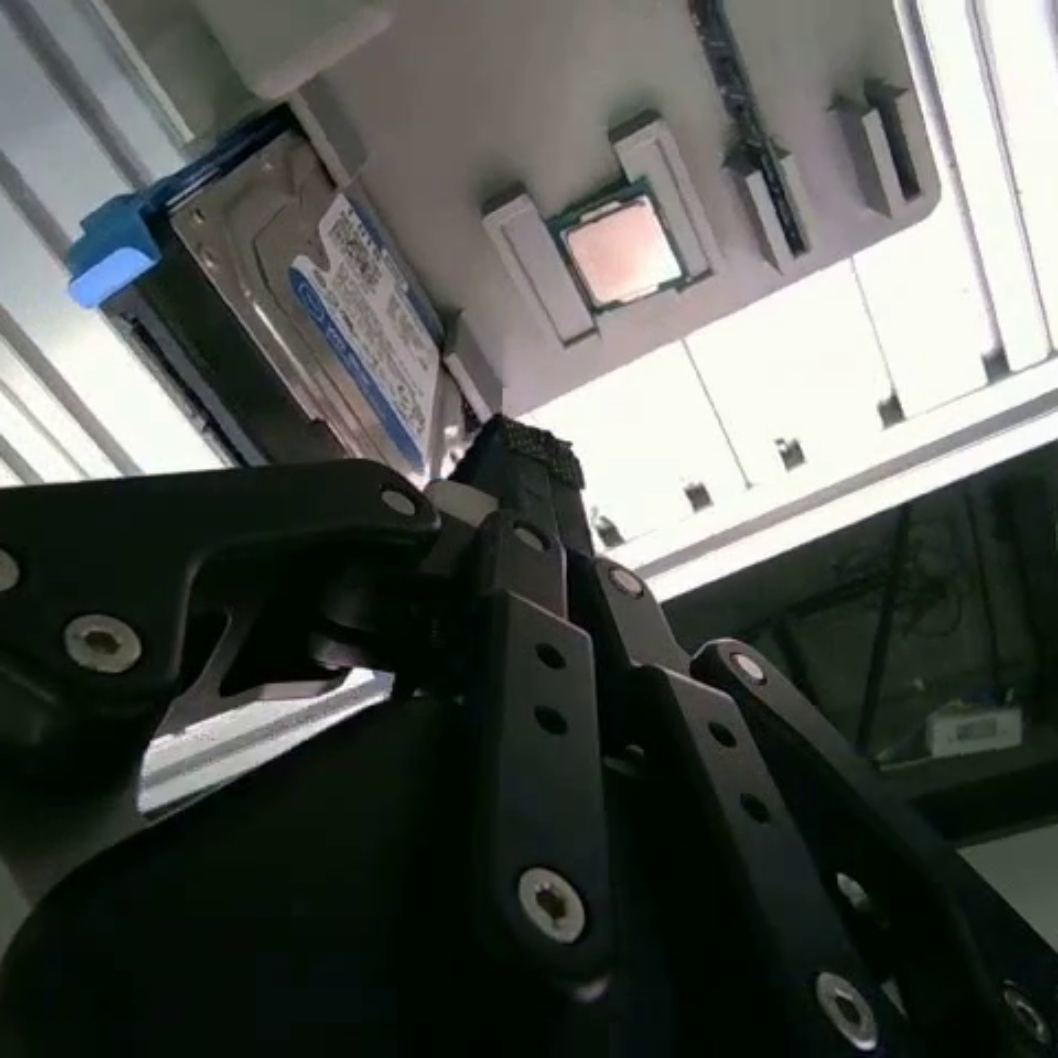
[INFO] depth at the processor chip: 29.4 cm
[INFO] the processor chip width across: 3.2 cm
